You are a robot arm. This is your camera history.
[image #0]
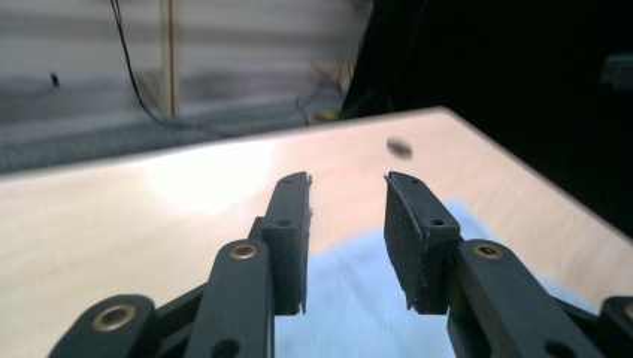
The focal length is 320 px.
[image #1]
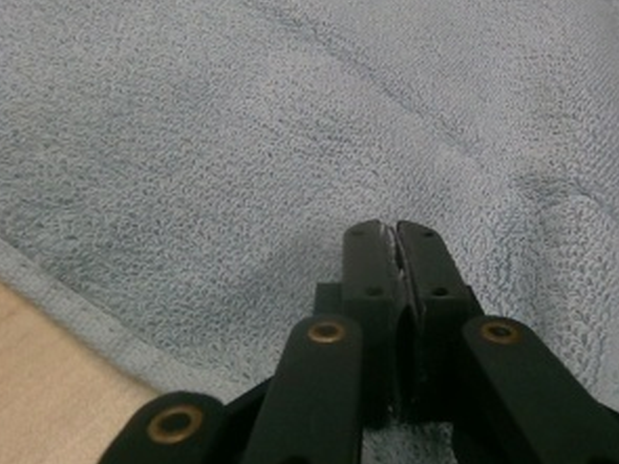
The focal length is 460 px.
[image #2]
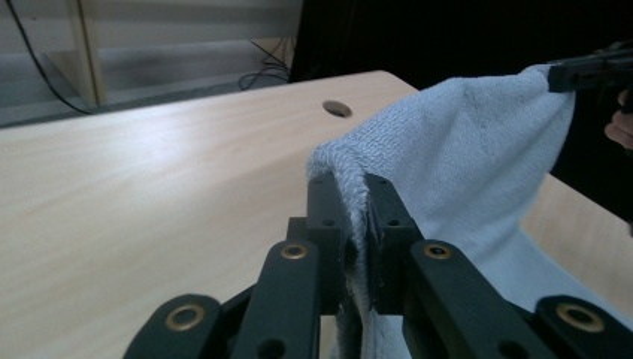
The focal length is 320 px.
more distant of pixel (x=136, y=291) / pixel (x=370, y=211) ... Pixel (x=136, y=291)
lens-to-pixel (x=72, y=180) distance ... 0.28 metres
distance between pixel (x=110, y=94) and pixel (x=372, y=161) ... 1.64 metres
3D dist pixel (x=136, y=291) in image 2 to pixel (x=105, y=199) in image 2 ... 0.09 metres
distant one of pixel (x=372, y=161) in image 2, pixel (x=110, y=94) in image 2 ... Pixel (x=110, y=94) in image 2
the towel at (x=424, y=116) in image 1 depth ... 0.16 metres
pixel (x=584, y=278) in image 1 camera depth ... 0.12 metres
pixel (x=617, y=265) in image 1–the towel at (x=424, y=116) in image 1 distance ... 0.08 metres
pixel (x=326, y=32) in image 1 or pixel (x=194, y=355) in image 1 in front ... Pixel (x=194, y=355) in image 1
